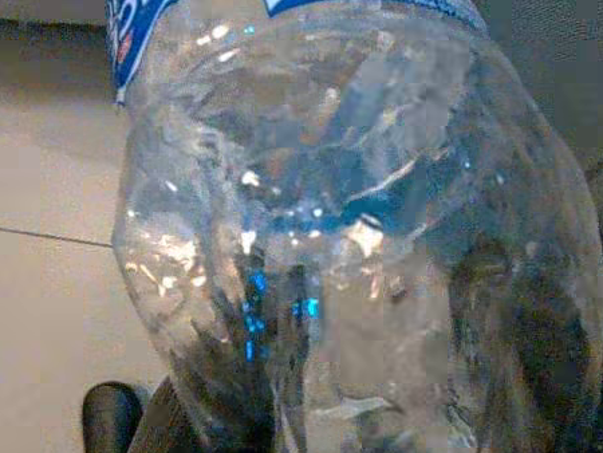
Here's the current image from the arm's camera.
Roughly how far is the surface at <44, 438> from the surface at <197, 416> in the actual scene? Close to 25.7 inches.
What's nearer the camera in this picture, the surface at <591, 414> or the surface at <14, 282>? The nearer one is the surface at <591, 414>.
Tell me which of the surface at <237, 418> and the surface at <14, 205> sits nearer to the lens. Should be the surface at <237, 418>.
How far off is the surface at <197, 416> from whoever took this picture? About 2.6 inches from the camera.
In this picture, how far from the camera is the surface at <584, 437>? It's 2.5 inches away.
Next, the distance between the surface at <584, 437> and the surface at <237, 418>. The distance is about 1.6 inches.
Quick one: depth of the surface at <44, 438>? The surface at <44, 438> sits about 24.4 inches away.
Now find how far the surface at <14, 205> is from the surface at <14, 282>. It's about 3.6 inches.
